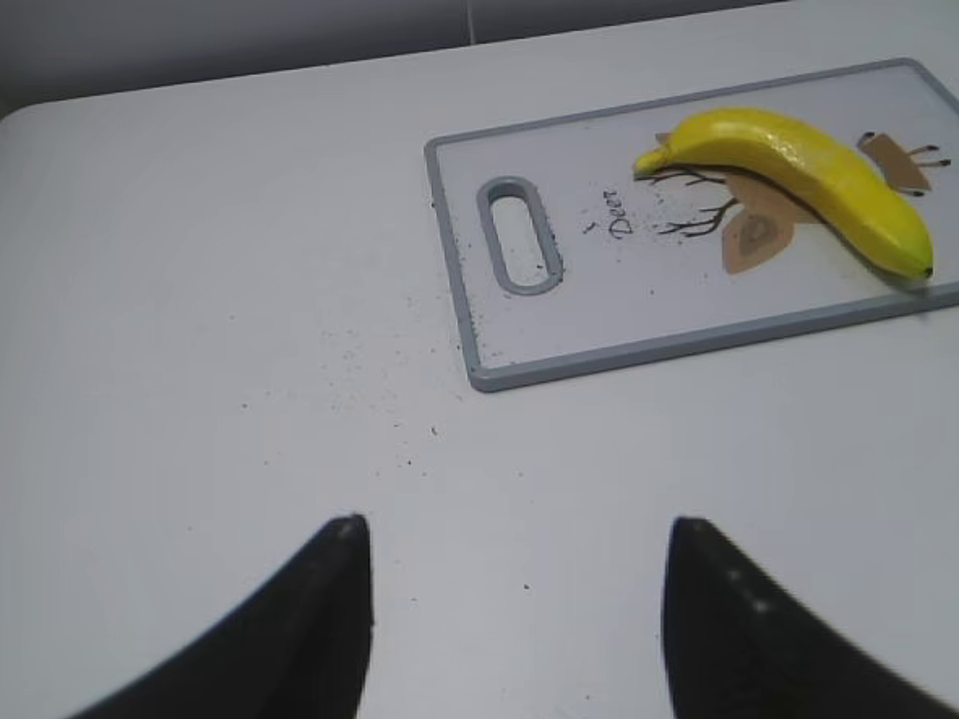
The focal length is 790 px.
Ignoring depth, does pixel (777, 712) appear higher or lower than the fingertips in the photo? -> lower
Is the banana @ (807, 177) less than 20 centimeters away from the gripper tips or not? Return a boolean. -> false
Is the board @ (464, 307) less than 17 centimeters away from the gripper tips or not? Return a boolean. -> false
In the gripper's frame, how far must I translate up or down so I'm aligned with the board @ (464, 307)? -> down 5.9 centimeters
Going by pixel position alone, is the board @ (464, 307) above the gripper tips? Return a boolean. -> true
